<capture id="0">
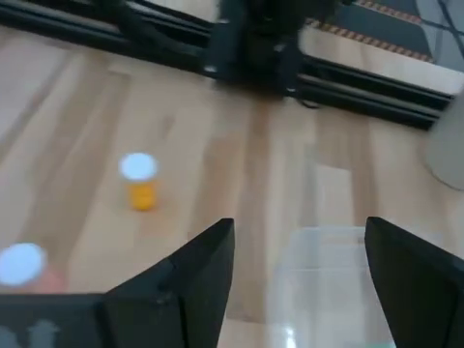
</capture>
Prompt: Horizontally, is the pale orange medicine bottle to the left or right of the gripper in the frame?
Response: Left.

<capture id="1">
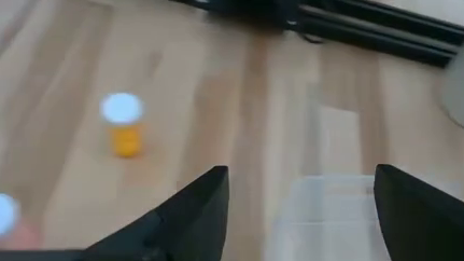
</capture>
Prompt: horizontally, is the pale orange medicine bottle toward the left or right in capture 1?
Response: Left.

